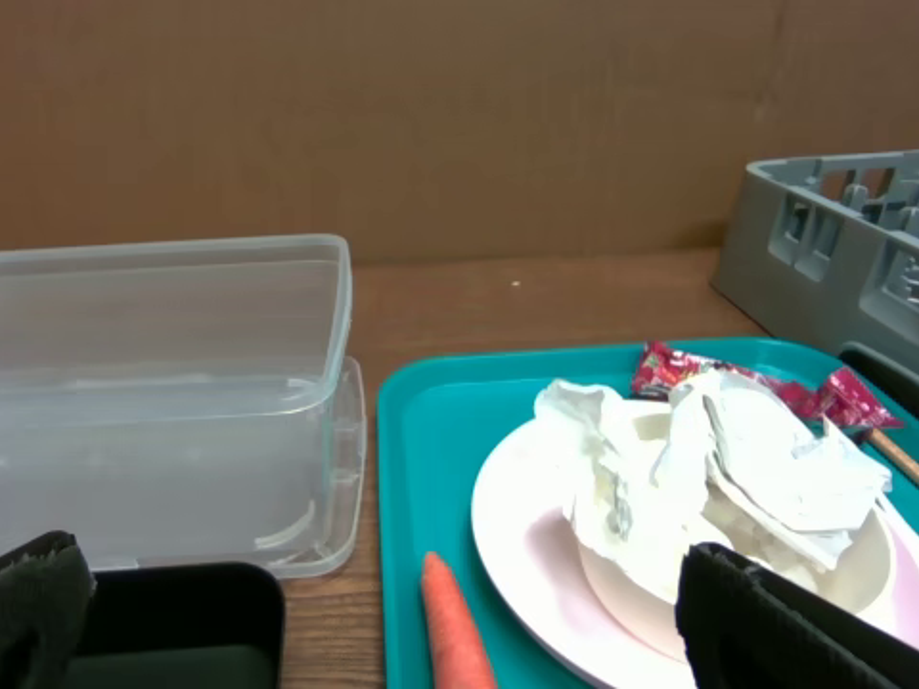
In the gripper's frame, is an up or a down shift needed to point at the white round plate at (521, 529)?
down
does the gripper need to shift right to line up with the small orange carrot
yes
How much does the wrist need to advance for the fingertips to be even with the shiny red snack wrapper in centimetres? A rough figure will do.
22
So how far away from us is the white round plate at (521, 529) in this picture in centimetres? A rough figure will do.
30
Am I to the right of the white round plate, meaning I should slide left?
no
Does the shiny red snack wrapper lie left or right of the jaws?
right
